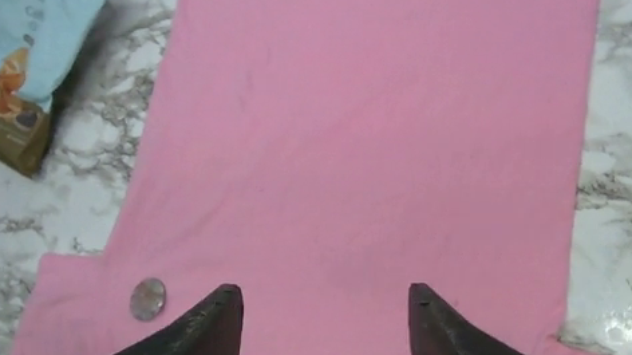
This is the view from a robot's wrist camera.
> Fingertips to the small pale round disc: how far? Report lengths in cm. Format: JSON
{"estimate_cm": 43.3}
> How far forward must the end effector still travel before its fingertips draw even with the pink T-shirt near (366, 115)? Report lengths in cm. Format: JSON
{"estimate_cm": 31.3}
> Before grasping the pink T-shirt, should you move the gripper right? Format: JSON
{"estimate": true}
